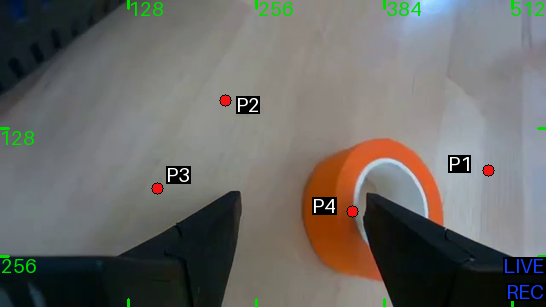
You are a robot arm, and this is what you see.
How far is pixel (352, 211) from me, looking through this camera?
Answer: Approximately 10.9 centimeters.
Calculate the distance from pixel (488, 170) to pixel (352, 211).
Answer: Approximately 15.4 centimeters.
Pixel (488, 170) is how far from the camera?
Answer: Approximately 19.9 centimeters.
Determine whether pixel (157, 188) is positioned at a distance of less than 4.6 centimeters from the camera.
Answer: No.
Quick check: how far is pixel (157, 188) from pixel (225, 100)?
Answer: Approximately 4.7 centimeters.
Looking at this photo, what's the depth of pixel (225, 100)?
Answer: Approximately 12.2 centimeters.
